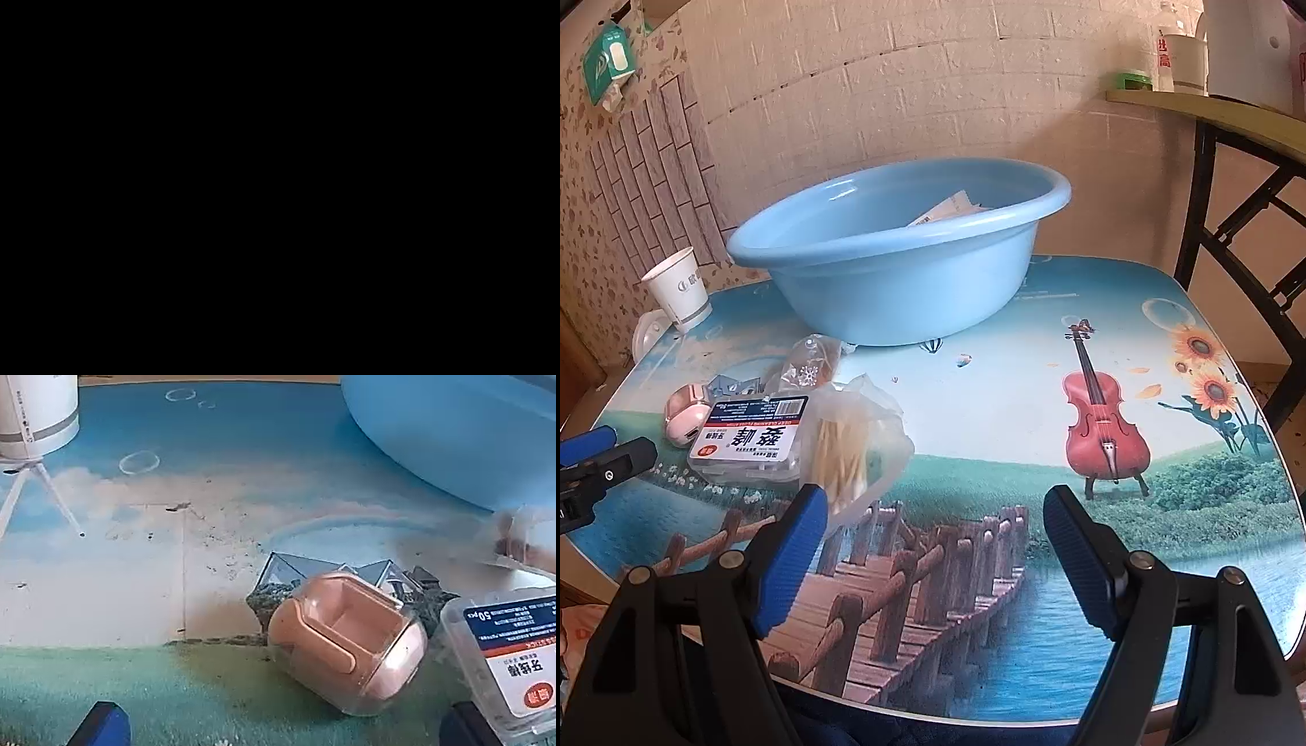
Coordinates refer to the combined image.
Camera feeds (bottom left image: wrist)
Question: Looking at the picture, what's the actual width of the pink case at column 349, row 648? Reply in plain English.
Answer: About 1.8 inches, judging by the image.

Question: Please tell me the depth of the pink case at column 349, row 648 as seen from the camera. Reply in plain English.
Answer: 5.5 inches.

